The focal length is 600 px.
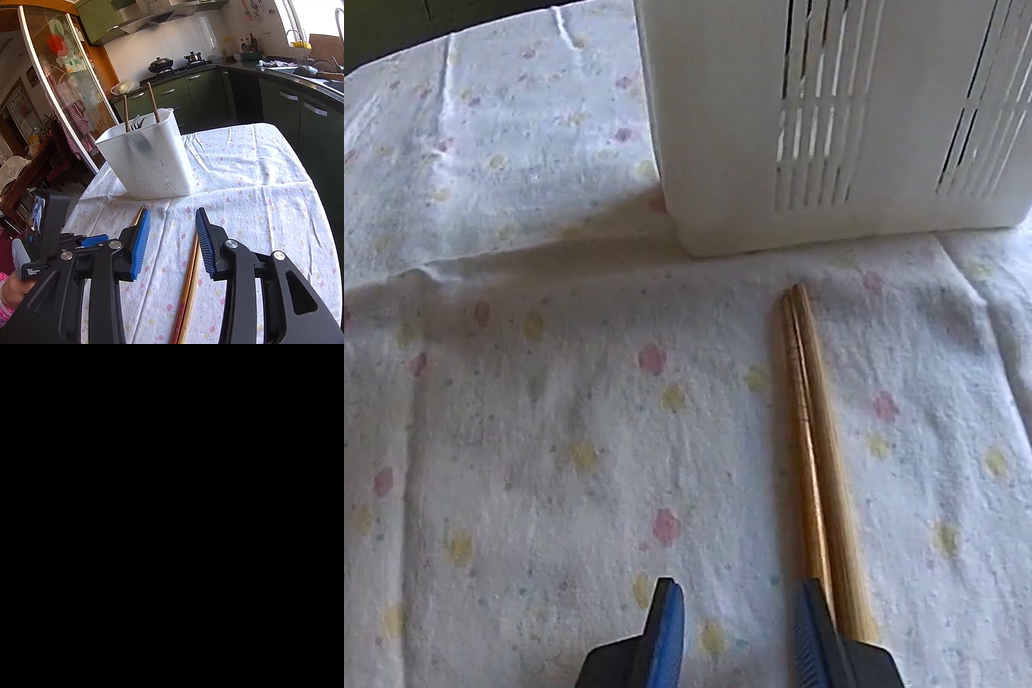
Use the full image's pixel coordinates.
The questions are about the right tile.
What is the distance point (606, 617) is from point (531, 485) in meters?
0.041

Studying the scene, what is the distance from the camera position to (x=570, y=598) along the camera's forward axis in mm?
134

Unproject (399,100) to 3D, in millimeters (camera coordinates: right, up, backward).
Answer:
(-164, 145, -293)

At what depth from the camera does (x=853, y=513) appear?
0.141 meters

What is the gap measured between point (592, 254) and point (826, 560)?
0.401ft

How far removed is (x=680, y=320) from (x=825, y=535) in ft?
0.252

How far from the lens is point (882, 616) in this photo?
12.6 cm

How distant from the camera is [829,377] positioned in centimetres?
16.5

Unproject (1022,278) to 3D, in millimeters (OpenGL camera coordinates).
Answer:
(112, 26, -180)

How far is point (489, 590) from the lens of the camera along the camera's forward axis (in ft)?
0.445

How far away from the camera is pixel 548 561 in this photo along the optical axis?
14.0cm

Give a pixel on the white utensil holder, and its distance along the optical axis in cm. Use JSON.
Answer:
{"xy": [897, 31], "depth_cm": 12.9}

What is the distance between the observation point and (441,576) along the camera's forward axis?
13.8 centimetres

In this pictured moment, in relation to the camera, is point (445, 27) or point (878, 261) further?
point (445, 27)

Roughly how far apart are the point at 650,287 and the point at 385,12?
1699mm

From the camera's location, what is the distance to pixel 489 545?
143mm

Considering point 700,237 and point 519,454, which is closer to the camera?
point 519,454
